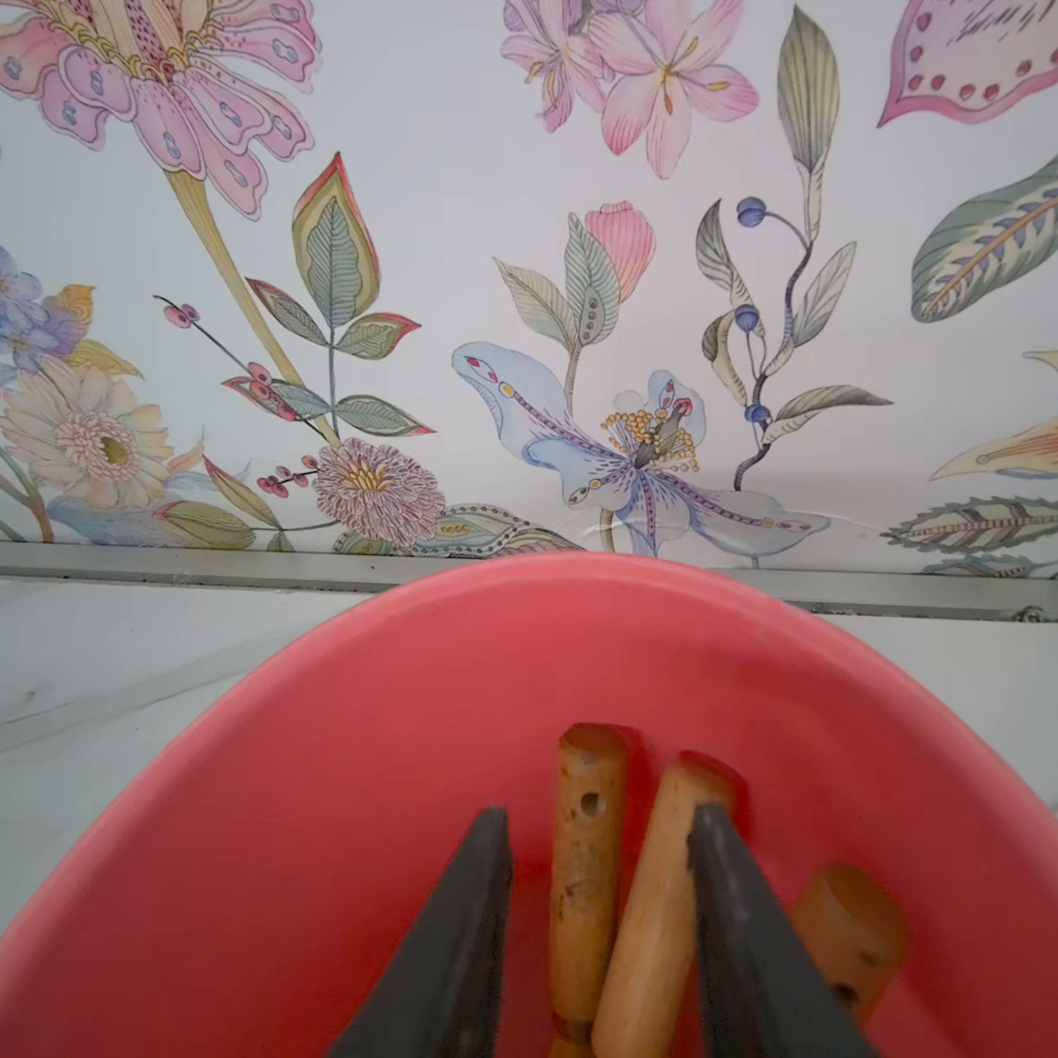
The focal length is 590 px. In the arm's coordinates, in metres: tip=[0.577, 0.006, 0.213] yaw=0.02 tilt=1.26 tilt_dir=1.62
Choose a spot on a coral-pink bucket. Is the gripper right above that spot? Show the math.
Coral-pink bucket: at (217, 923)
Where the gripper would land: (627, 973)
Gap right in the picture ≈ -0.093 m
Gap up in the picture ≈ 0.001 m
Picture right, in the arm's axes = (cos(yaw), sin(yaw)) = (cos(0.02), sin(0.02)) = (1.000, 0.020)
Picture up, in the arm's axes = (-sin(yaw), cos(yaw)) = (-0.020, 1.000)
Move = gap right × picture right + gap up × picture up = -0.093 × (1.000, 0.020) + 0.001 × (-0.020, 1.000) = (-0.093, -0.001) m
Goal = tip + move = (0.577, 0.006) + (-0.093, -0.001) = (0.484, 0.005) m
Distance to move = √((-0.093)² + (-0.001)²) = 0.093 m
Lined up (within 0.02 m)? 0.093 ≥ 0.02, so no
